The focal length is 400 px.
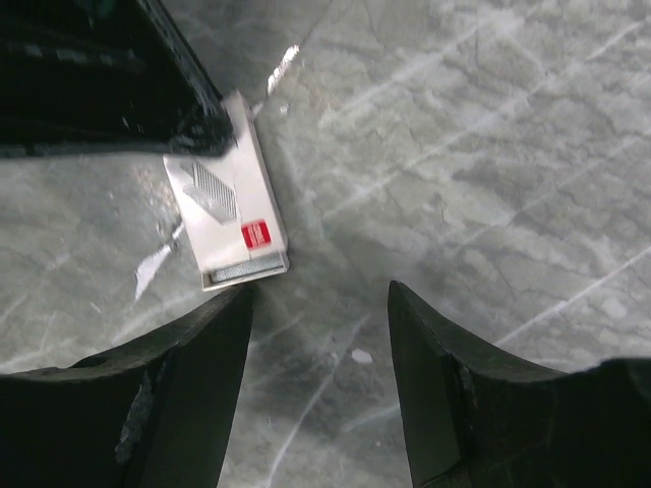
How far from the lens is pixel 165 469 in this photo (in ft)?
0.254

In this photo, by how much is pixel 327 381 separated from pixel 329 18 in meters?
0.134

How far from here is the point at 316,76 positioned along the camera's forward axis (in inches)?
5.55

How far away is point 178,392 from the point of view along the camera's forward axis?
0.082m

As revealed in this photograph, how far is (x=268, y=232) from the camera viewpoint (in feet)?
0.434

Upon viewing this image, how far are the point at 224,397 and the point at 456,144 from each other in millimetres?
113

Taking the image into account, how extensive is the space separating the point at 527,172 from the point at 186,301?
0.136 m

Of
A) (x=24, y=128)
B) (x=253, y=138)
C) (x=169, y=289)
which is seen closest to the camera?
(x=24, y=128)

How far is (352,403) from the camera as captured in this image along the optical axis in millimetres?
158

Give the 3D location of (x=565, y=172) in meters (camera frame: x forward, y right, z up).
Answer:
(0.144, 0.084, 0.025)

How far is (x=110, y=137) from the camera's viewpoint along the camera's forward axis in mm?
99

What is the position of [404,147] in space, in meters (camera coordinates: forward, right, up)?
(0.144, 0.026, 0.034)

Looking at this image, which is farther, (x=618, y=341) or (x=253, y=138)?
(x=618, y=341)

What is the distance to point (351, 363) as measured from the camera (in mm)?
156

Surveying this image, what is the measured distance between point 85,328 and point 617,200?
0.208 meters

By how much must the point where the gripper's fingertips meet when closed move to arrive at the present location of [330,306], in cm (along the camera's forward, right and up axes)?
(0.4, 0.4, -0.6)

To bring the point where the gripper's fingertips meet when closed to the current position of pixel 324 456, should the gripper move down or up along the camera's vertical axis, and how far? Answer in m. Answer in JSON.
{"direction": "down", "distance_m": 0.069}

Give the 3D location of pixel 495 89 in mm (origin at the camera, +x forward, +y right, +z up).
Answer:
(141, 58, 54)

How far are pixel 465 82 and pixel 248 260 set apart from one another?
0.321 feet

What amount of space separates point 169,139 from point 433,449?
100 mm

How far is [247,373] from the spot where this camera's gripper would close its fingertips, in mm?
44

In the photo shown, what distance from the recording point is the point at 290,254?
15.0 cm

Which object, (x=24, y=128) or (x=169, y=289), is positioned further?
(x=169, y=289)

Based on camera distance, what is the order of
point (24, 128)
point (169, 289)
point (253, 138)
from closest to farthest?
1. point (24, 128)
2. point (253, 138)
3. point (169, 289)

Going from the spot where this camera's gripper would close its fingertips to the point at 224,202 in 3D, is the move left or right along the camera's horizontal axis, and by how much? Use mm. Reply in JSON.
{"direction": "left", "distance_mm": 30}

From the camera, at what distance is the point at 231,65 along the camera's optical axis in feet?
0.462
